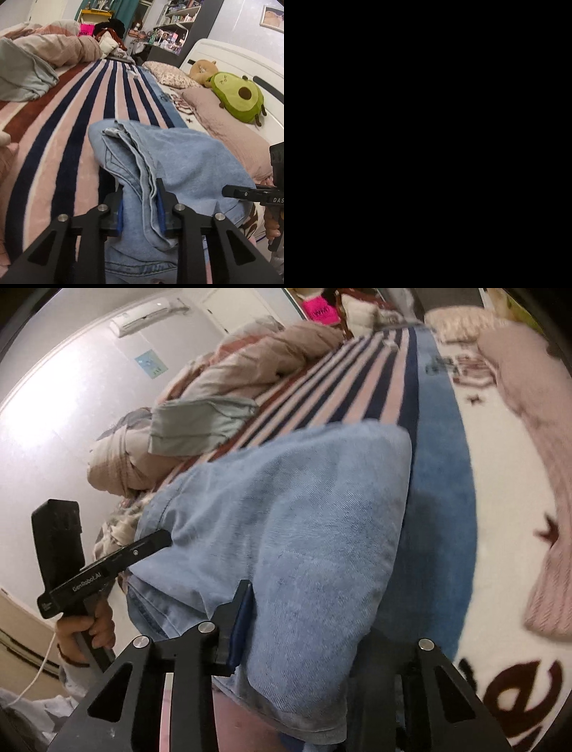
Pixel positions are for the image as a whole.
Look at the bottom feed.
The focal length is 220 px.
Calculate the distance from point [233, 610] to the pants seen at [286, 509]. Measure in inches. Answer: About 2.3 in.
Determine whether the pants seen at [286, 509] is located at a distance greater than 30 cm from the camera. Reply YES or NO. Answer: NO.
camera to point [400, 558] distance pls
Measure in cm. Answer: It's about 15.4 cm away.
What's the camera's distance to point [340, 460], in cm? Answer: The depth is 11.6 cm.
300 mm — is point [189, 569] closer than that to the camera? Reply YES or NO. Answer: YES.
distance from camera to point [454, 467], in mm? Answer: Close to 166 mm.
